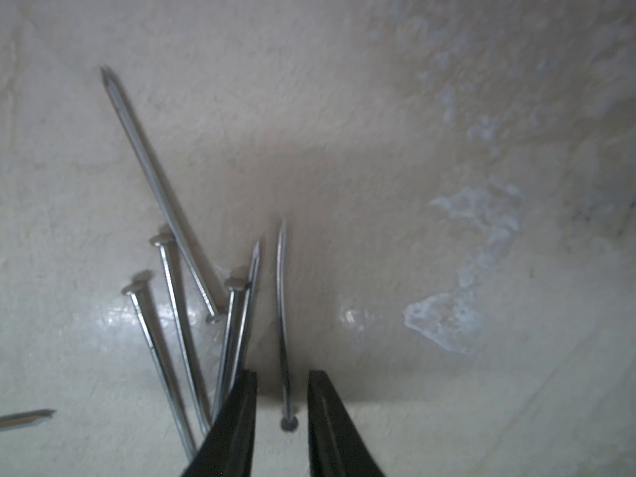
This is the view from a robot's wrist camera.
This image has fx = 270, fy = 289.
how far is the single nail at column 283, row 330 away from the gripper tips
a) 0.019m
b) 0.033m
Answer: a)
